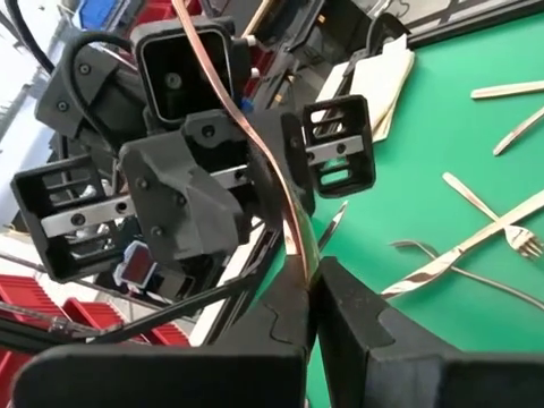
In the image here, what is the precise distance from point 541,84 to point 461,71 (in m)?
0.134

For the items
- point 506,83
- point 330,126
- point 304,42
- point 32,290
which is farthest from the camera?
point 304,42

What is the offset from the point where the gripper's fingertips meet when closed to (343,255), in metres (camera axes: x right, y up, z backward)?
(0.094, -0.057, -0.428)

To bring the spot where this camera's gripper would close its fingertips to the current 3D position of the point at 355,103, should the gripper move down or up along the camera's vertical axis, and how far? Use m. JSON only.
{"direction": "up", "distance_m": 0.077}

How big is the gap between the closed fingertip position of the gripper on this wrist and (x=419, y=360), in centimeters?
6.6

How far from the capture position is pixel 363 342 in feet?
0.199

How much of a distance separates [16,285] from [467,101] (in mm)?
1816

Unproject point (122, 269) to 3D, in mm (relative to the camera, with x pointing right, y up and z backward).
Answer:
(-1005, -440, -2476)

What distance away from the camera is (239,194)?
0.649 ft

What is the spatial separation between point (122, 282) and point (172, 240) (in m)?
2.585

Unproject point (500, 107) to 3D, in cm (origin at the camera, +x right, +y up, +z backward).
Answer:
(27.1, 11.5, -42.9)

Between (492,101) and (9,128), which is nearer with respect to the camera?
(492,101)

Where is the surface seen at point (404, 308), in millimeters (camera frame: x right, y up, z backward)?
(149, -118, -410)

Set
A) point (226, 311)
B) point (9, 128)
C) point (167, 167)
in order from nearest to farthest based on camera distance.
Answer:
point (167, 167)
point (226, 311)
point (9, 128)

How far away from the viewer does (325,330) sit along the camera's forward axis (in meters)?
0.086

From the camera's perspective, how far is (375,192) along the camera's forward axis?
546 millimetres

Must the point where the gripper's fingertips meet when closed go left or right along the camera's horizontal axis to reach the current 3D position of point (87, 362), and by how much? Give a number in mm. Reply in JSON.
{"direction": "left", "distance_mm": 29}

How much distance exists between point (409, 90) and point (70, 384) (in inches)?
25.34

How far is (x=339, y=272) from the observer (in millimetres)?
91

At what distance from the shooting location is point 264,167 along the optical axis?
6.22 inches

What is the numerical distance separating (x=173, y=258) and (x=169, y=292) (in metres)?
2.814

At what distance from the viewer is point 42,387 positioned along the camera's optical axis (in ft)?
0.117

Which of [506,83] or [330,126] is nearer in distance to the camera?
[330,126]

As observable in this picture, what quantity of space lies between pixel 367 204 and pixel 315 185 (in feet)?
1.131

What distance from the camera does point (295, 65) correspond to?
2732 millimetres

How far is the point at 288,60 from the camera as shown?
111.74 inches

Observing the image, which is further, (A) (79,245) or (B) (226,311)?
(B) (226,311)
